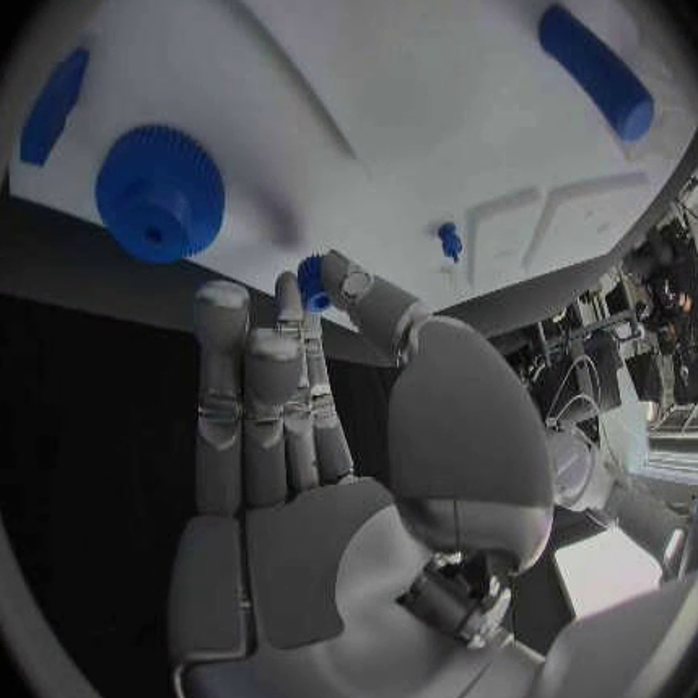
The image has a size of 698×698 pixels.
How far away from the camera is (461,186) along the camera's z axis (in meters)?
0.101

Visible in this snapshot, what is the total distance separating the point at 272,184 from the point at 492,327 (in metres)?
0.564

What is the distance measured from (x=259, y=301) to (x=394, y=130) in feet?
0.527

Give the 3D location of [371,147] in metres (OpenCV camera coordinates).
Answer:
(0.009, -0.066, 0.075)

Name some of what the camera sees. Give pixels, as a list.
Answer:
- blue gear [161, 191]

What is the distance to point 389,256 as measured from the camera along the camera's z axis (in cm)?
16.0

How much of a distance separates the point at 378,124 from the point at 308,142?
0.095 feet

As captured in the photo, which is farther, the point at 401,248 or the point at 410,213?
the point at 401,248

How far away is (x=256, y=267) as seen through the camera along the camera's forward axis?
0.142 metres

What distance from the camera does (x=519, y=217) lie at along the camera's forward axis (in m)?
0.113

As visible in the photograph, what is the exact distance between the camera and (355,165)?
3.49 inches

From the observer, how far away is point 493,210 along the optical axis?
0.369 ft

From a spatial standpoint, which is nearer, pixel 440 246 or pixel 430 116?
pixel 430 116

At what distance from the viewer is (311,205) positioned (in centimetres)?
10.6

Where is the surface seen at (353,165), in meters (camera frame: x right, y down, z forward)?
(0.002, -0.069, 0.088)

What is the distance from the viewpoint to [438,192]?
0.350 ft

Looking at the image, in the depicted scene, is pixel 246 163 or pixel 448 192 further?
pixel 448 192

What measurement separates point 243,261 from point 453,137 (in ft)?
0.436
